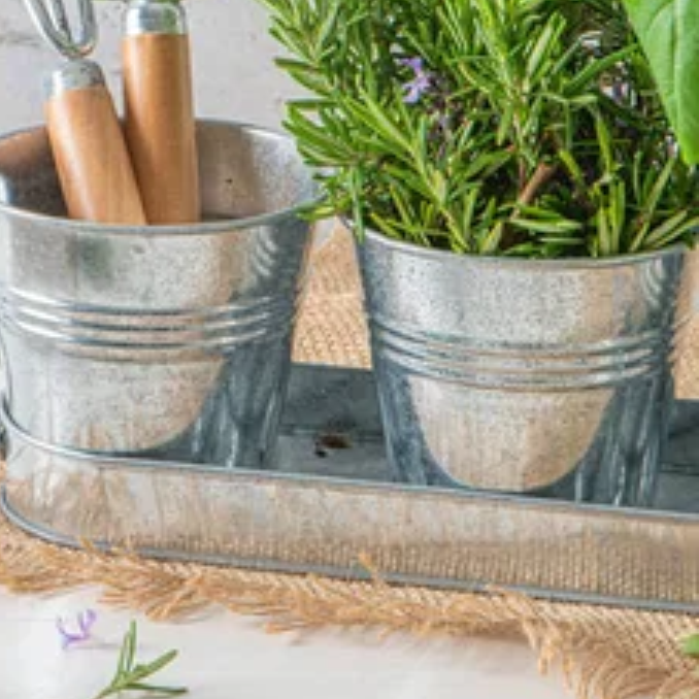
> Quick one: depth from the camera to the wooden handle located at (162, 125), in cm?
107.2
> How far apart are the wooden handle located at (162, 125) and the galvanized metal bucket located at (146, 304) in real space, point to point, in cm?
7.3
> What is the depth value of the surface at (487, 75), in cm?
99.6
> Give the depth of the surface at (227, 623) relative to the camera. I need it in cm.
100.9
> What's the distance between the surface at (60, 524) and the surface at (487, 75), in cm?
19.8
